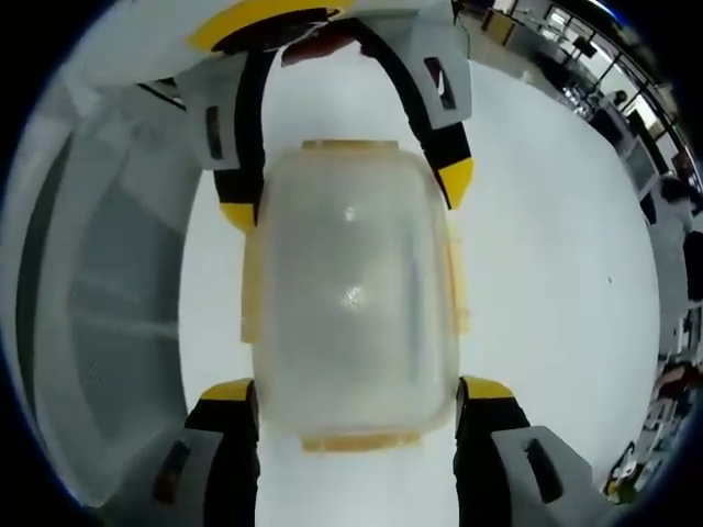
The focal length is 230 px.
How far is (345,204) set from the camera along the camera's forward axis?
0.504 ft

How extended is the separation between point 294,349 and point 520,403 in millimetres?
227

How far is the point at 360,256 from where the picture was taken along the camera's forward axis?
14.9 centimetres

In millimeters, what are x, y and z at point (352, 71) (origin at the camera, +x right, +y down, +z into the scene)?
(-5, -296, 255)

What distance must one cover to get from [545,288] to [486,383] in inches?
7.42

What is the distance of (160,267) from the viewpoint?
177 millimetres

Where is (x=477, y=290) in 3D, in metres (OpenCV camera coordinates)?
(0.110, 0.019, 0.188)

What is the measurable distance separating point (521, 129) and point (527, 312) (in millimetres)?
297

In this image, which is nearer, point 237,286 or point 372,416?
point 372,416

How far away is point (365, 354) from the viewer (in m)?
0.134

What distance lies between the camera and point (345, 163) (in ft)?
0.520

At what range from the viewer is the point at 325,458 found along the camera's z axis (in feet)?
0.490

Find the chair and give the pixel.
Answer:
(110, 296)

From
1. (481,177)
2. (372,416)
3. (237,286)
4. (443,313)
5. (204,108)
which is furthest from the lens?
(481,177)

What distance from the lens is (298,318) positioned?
13.8 cm

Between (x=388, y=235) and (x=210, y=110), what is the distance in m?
0.127

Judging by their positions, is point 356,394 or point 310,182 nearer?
point 356,394

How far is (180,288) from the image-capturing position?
0.579ft
